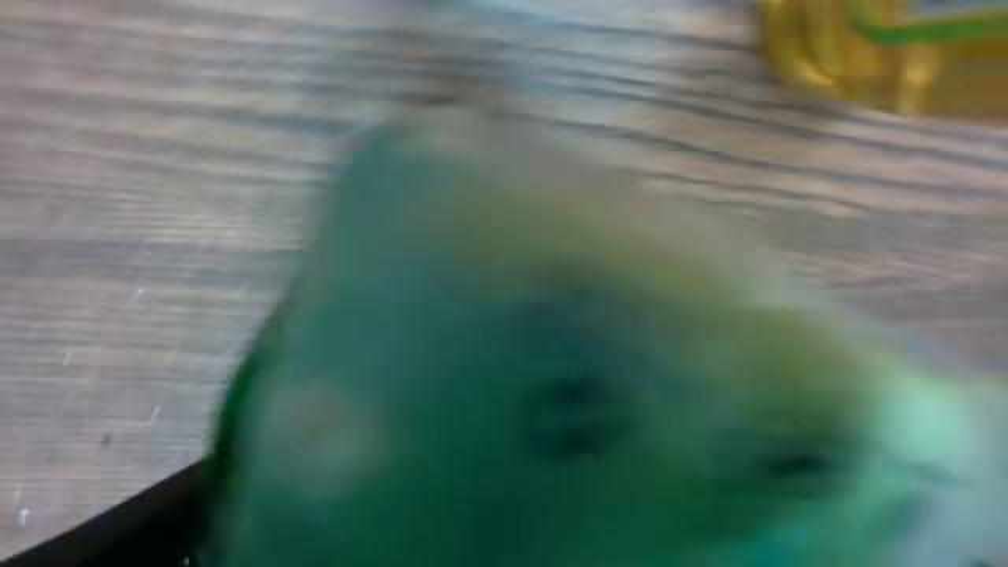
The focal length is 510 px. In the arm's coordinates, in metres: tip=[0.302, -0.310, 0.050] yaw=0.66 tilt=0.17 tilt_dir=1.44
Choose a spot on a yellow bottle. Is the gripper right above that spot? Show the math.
Yellow bottle: at (898, 55)
Going straight down, the gripper lands at: (480, 344)
Offset right in the picture: about 0.074 m
Offset up in the picture: about 0.073 m
Picture right, in the arm's axes = (cos(yaw), sin(yaw)) = (cos(0.66), sin(0.66)) = (0.790, 0.613)
Picture up, in the arm's axes = (-sin(yaw), cos(yaw)) = (-0.613, 0.790)
Move = offset right * picture right + offset up * picture up = 0.074 * (0.790, 0.613) + 0.073 * (-0.613, 0.790) = (0.014, 0.103) m
New position = tip + move = (0.302, -0.310) + (0.014, 0.103) = (0.316, -0.207) m
Length of the move = sqrt(0.014^2 + 0.103^2) = 0.104 m
Lined up (within 0.02 m)? 0.104 >= 0.02, so no
